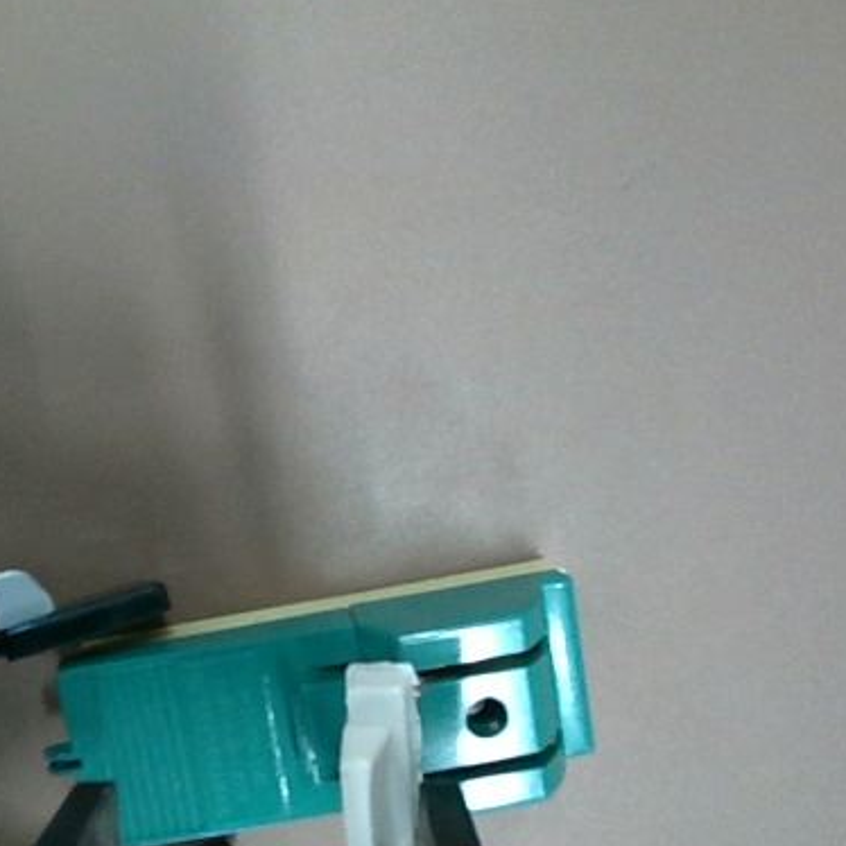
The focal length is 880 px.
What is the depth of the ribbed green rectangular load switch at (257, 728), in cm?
20.5
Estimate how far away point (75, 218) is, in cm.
21.4
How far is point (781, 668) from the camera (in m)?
0.236
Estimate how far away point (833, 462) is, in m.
0.231
